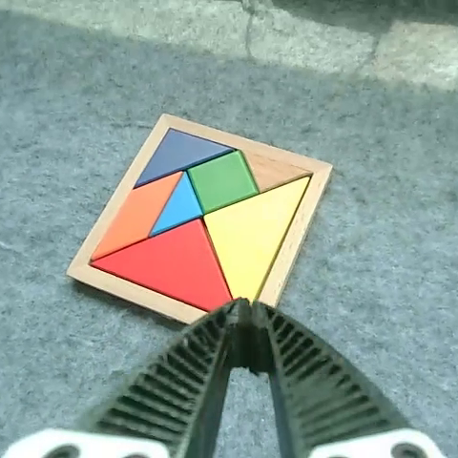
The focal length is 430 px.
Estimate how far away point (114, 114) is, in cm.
30.4
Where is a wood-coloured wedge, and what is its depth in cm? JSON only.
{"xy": [278, 170], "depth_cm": 26.7}
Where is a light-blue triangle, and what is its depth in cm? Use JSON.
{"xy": [183, 206], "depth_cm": 26.1}
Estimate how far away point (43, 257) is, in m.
0.262
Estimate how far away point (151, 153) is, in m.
0.279
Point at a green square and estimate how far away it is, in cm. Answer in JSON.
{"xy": [220, 180], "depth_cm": 26.5}
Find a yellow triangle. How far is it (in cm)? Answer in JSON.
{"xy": [254, 234], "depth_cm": 25.0}
